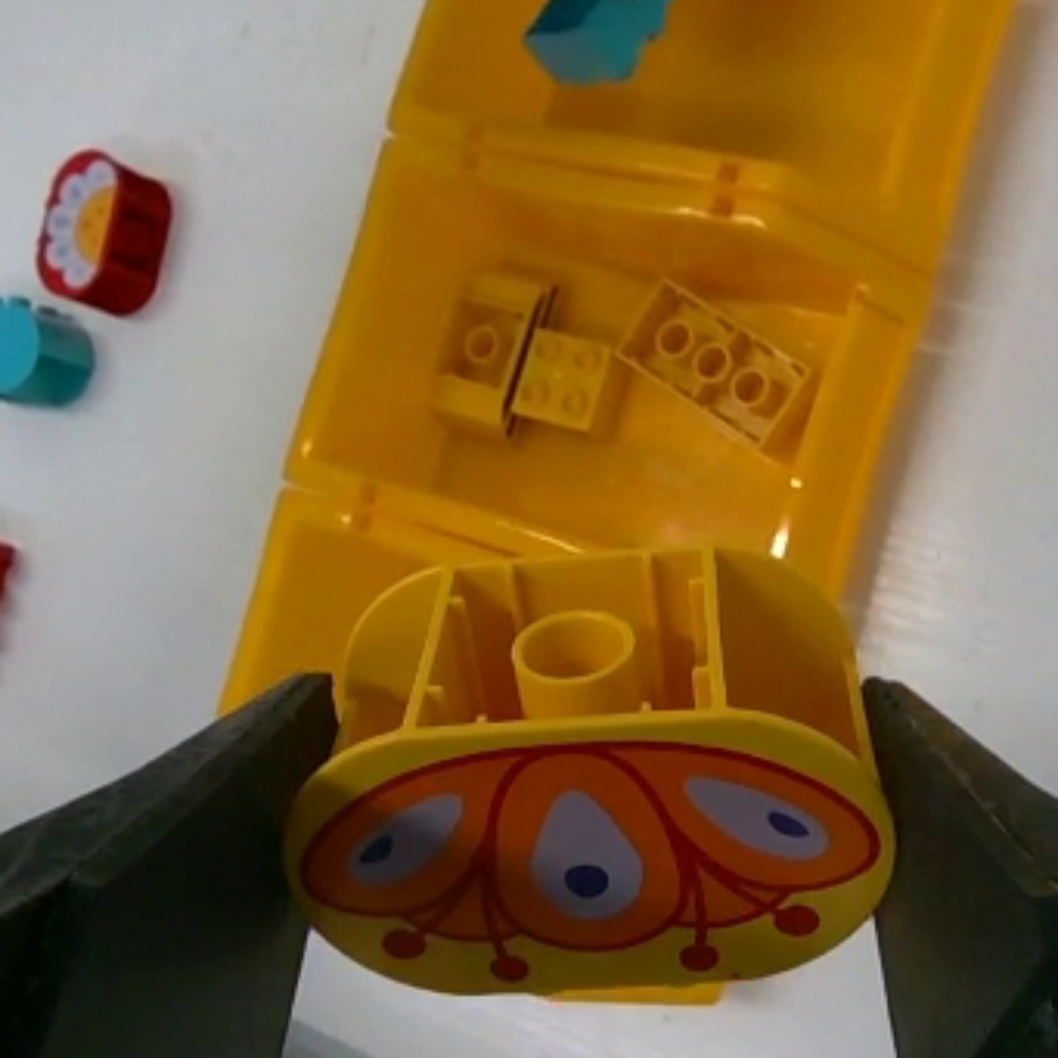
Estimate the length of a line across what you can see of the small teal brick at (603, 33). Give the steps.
Real size ~ 4.0 cm
Opposite edges: (528, 38), (661, 30)
Size in pixels = sqrt((661 - 528)**2 + (38 - 30)**2) = 133 px
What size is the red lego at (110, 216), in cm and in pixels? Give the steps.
Real size ~ 5.9 cm
Opposite edges: (82, 303), (127, 168)
Size in pixels = sqrt((127 - 82)**2 + (303 - 168)**2) = 142 px
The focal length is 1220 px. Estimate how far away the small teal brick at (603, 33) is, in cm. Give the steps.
Depth = focal length * real size / size in pixels = 1220 * 4.0 / 133 = 36.7 cm
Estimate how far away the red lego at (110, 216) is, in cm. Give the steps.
Depth = focal length * real size / size in pixels = 1220 * 5.9 / 142 = 50.7 cm
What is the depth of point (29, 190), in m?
0.555
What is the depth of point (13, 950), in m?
0.074
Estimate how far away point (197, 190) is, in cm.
52.2
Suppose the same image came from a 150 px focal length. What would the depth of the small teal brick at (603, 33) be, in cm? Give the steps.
Depth = focal length * real size / size in pixels = 150 * 4.0 / 133 = 4.5 cm
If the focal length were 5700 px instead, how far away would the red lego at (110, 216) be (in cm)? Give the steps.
Depth = focal length * real size / size in pixels = 5700 * 5.9 / 142 = 236.8 cm
